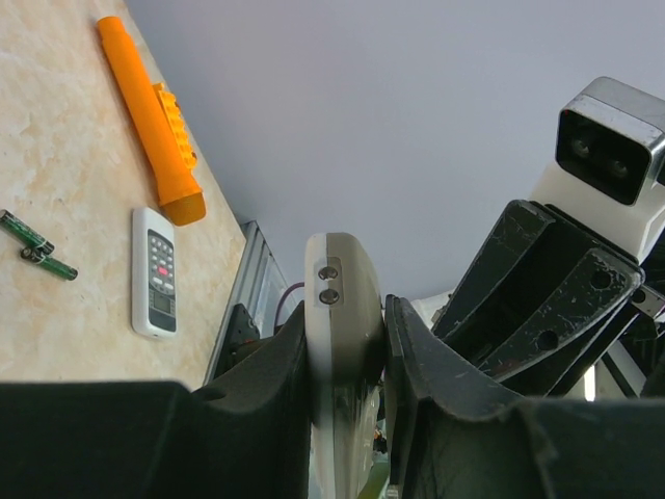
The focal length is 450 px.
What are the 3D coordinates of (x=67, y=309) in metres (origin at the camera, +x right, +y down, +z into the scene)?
(-0.205, 0.046, 0.356)

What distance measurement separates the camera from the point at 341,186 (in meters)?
0.784

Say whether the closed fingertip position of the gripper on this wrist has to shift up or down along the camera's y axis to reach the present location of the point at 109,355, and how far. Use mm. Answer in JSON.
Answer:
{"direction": "down", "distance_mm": 70}

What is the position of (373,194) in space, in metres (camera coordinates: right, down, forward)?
(0.074, -0.096, 0.793)

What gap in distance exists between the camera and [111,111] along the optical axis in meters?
0.486

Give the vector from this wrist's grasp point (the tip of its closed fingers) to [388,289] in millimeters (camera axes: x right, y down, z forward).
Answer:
(106, 62, 763)

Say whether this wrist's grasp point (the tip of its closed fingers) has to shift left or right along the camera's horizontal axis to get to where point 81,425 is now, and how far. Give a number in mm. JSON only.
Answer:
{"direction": "left", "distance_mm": 26}

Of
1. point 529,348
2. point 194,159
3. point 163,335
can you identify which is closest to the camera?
point 529,348

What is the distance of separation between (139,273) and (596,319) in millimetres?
392

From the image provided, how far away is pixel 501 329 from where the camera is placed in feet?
0.680

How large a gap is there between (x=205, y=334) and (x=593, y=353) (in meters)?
0.447

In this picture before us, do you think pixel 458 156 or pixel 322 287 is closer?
pixel 322 287

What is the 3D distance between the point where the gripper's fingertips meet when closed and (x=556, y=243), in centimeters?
11.2

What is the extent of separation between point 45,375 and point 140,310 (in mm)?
111

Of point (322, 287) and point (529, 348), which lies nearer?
point (322, 287)

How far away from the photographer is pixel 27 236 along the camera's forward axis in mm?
329

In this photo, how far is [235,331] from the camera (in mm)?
608

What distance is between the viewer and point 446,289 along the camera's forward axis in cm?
91.3

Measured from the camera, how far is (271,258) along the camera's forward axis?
0.858 m

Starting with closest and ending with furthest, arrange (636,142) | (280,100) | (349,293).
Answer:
(349,293), (636,142), (280,100)

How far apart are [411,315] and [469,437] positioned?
3.38 inches

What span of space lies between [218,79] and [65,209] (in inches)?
14.88

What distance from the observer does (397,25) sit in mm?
638

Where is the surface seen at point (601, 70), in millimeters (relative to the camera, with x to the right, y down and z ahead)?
(415, -277, 665)

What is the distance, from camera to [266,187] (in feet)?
2.578

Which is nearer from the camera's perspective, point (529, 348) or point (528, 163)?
point (529, 348)

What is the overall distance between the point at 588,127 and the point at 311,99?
568 mm
